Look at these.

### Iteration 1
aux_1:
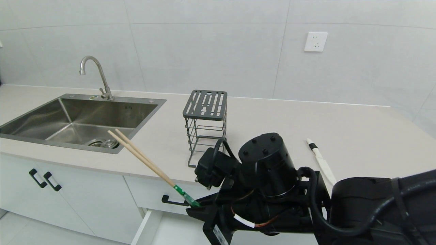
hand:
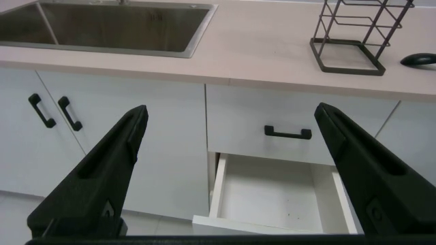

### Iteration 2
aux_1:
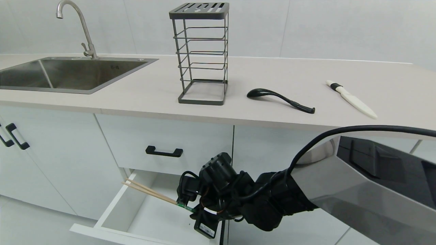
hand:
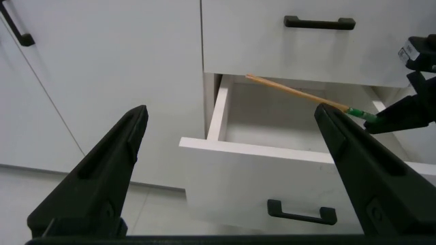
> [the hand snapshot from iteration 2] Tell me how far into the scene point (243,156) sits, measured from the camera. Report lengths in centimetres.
around 29 centimetres
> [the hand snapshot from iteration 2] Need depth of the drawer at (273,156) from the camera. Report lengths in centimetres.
around 29 centimetres
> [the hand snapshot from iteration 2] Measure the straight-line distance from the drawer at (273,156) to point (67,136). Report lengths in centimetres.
around 58 centimetres
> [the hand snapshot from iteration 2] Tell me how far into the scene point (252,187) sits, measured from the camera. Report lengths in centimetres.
around 34 centimetres
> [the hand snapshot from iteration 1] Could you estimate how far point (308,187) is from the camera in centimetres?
around 71 centimetres
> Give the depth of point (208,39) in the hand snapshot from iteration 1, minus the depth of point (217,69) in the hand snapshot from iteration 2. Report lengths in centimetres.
13 centimetres
